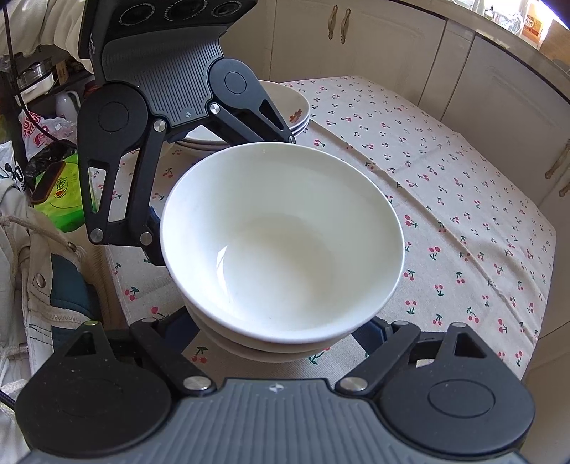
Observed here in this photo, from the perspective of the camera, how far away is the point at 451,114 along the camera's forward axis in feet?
1.84

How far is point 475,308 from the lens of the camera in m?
0.19

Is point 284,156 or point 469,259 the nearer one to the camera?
point 284,156

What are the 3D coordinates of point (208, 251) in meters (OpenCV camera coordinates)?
(-0.034, 0.003, 0.132)

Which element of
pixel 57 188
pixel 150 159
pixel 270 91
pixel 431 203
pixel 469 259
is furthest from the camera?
pixel 57 188

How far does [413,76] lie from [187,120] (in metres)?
0.77

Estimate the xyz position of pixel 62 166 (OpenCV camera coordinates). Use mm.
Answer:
(-643, -236, 580)

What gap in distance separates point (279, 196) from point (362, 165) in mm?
190

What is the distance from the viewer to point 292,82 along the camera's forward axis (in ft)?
1.46

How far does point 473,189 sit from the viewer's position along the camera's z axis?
0.991 ft

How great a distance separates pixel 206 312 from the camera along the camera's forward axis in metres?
0.08

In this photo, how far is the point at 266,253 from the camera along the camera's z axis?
145 millimetres

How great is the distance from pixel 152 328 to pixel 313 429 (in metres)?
0.07

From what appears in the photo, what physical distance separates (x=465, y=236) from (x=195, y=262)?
27.7 cm

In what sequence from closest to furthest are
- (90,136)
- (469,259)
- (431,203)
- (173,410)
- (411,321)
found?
(173,410)
(90,136)
(411,321)
(469,259)
(431,203)

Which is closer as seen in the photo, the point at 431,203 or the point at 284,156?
the point at 284,156

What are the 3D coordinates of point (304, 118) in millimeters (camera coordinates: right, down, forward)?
(30, -136, 263)

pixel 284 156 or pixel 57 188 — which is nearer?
pixel 284 156

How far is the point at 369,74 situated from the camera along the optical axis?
71.1 cm

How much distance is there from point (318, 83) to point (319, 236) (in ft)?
1.45

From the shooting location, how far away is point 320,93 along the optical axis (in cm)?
42.0

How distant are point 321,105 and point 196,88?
12.30 inches

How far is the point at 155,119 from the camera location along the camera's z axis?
0.12m
